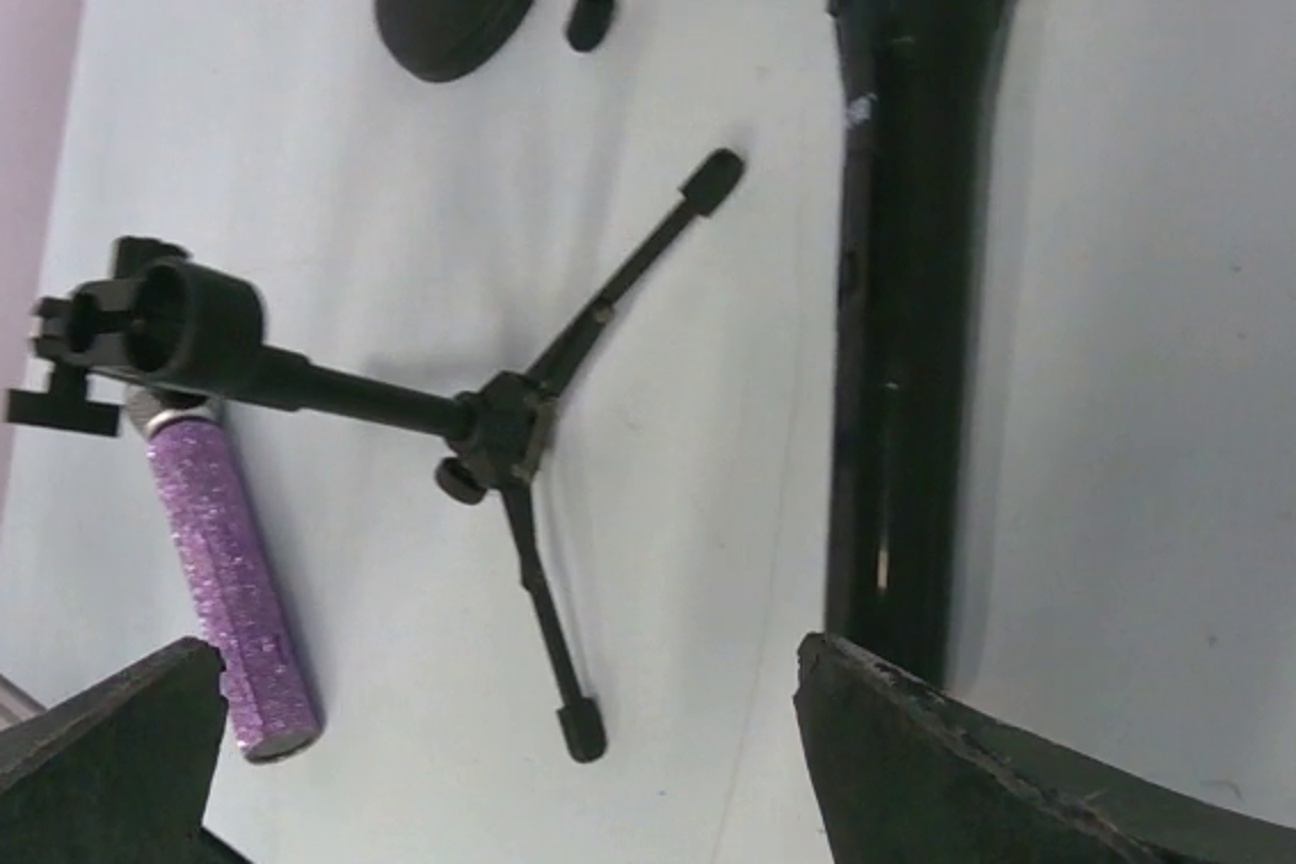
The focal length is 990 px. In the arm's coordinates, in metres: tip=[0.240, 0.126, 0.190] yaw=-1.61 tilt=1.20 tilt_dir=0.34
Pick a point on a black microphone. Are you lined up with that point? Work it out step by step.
Black microphone: at (908, 328)
Where the gripper would land if it went straight down: (947, 671)
Error right in the image ≈ 0.009 m (measured parallel to the ground, though from here the point appears left of the landing spot)
Error up in the image ≈ 0.089 m
Image right, in the arm's axes = (cos(yaw), sin(yaw)) = (cos(-1.61), sin(-1.61)) = (-0.039, -0.999)
Image up, in the arm's axes = (-sin(yaw), cos(yaw)) = (0.999, -0.039)
Move = error right · image right + error up · image up = 0.009 · (-0.039, -0.999) + 0.089 · (0.999, -0.039) = (0.089, -0.012) m
Goal = tip + move = (0.240, 0.126) + (0.089, -0.012) = (0.329, 0.114) m
Distance to move = √(0.089² + (-0.012)²) = 0.090 m
Lined up (within 0.02 m)? 0.090 ≥ 0.02, so no
